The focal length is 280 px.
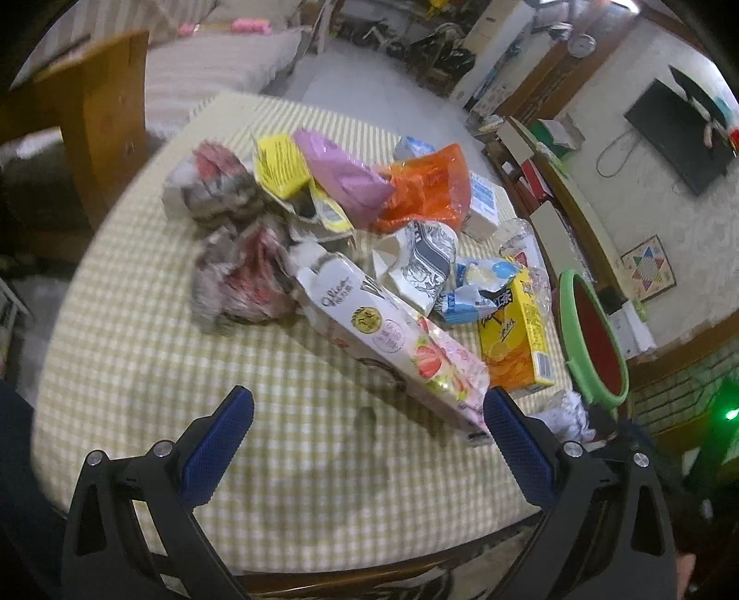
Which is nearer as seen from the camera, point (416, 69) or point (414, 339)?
point (414, 339)

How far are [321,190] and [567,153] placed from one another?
2.216 meters

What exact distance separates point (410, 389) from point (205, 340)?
142 mm

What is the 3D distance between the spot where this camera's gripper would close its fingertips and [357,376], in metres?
0.073

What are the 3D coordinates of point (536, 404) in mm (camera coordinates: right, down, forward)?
(185, 104, 267)

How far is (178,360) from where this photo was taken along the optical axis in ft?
0.505

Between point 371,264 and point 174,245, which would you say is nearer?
point 174,245

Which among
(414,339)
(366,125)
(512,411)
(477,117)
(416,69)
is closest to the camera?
(512,411)

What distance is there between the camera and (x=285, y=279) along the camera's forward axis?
168 millimetres

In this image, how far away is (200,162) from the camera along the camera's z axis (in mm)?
151

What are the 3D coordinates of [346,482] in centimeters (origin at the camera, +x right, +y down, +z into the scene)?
(-1.6, 11.3, 16.4)

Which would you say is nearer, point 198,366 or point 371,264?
point 198,366

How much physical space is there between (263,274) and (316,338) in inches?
2.46

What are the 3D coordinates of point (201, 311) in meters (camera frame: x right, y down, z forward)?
(-0.101, 0.000, 0.149)

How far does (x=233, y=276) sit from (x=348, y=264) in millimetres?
74

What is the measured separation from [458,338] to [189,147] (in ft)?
1.171

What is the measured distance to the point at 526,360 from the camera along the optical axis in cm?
21.1

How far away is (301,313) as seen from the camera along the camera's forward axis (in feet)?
0.677

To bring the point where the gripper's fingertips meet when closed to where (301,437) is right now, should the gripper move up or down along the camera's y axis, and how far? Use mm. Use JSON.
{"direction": "down", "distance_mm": 46}

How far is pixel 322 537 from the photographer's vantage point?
139 mm

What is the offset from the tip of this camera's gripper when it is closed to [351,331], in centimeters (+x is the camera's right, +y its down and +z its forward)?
(-1.0, -2.4, 2.0)

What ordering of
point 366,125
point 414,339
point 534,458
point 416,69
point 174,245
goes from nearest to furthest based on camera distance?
point 534,458 < point 414,339 < point 174,245 < point 366,125 < point 416,69

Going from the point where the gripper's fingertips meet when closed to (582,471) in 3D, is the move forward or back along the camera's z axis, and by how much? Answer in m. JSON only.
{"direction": "back", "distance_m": 0.078}

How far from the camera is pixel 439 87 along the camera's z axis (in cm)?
231.7

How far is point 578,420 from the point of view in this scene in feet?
0.726

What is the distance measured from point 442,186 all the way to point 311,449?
259 millimetres

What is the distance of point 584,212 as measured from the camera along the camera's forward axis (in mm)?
1110
